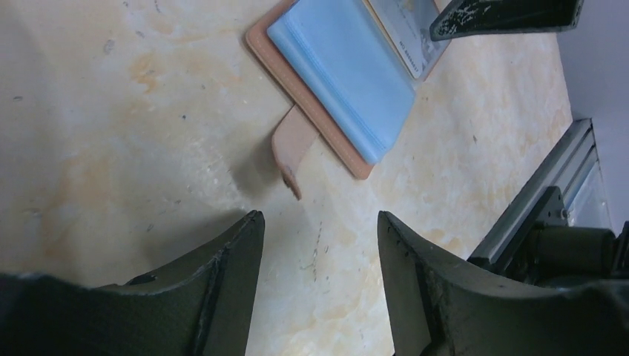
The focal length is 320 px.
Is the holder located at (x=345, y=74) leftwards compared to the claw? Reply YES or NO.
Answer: NO
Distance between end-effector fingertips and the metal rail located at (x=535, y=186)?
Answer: 33 centimetres
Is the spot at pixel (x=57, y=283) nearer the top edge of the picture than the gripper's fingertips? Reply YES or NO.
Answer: NO
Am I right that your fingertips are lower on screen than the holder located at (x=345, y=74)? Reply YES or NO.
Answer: YES
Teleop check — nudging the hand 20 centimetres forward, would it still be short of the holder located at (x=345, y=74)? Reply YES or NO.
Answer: NO
